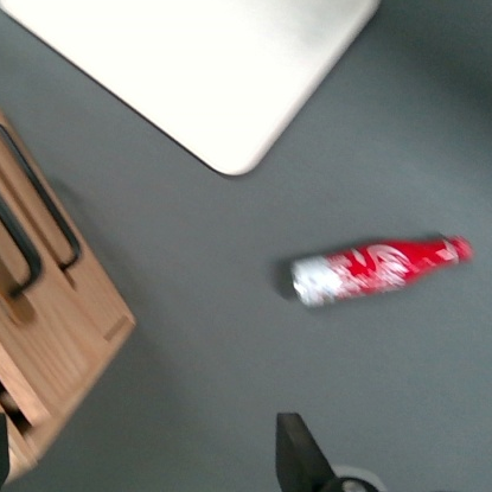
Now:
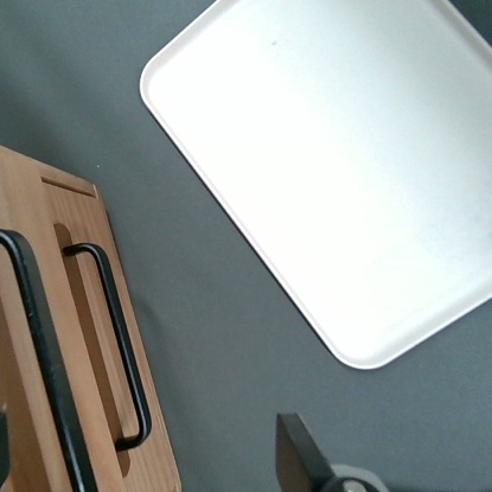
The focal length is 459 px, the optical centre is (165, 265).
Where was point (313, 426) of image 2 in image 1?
[219, 234]
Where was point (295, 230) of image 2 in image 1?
[159, 82]
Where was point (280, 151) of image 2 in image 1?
[128, 20]
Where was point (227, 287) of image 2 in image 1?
[120, 146]
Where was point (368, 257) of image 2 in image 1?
[220, 86]
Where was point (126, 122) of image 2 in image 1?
out of view
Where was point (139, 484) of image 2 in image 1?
[88, 297]
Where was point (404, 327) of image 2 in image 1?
[263, 133]
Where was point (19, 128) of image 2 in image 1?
out of view
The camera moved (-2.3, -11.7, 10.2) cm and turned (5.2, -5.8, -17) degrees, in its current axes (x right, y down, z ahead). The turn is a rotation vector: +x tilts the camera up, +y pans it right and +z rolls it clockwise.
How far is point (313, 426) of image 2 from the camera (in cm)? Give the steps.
Same point in image 1: (219, 234)
Lens distortion: small
With the camera's turn undone = (219, 234) rotated by (-5.2, 5.8, 17) degrees = (267, 299)
Disparity in y = 299 - 426 = -127 px
Pixels from centre = 299 - 265 = 34 px
Depth = (focal length · move down - pixels from centre · move ahead) / disparity = (459 · (-11.7) - 34 · 10.2) / (-127) = (-5370.3 - 346.8) / (-127) = -5717.1 / (-127) = 45.0 cm
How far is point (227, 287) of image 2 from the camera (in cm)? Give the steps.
Same point in image 1: (120, 146)
Lens distortion: small
With the camera's turn undone = (120, 146) rotated by (-5.2, 5.8, 17) degrees = (196, 188)
Disparity in y = 188 - 287 = -99 px
Pixels from centre = 188 - 265 = -77 px
Depth = (focal length · move down - pixels from centre · move ahead) / disparity = (459 · (-11.7) - (-77) · 10.2) / (-99) = (-5370.3 - (-785.4)) / (-99) = -4584.9 / (-99) = 46.3 cm
